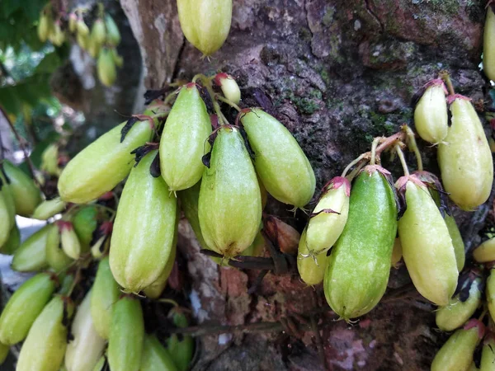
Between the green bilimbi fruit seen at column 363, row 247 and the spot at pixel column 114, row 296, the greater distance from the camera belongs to the spot at pixel column 114, row 296.
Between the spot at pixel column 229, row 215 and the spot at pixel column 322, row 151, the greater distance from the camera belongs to the spot at pixel column 322, row 151.
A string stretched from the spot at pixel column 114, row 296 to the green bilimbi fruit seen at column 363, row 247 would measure 6 in.
